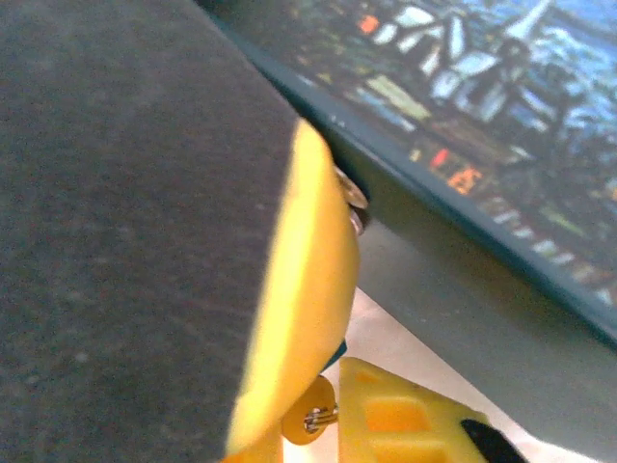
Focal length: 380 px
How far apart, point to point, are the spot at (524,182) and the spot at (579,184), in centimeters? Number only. 0.6
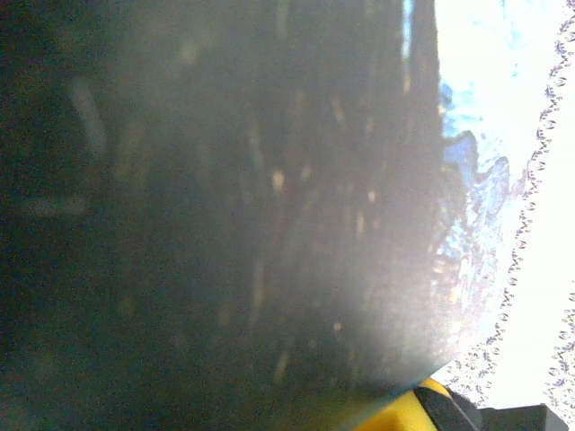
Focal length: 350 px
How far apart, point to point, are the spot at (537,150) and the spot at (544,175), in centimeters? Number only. 3.9
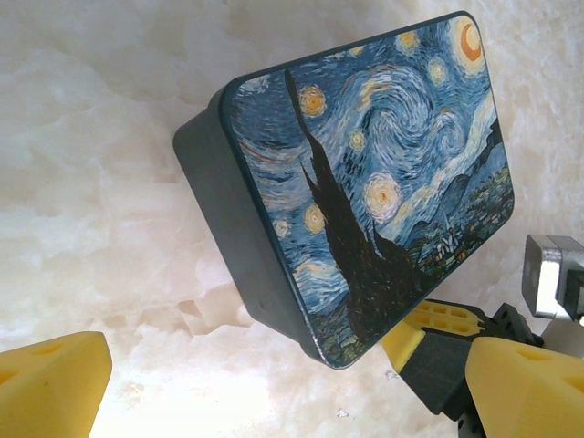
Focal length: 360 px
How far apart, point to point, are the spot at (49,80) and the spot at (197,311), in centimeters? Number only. 13.3
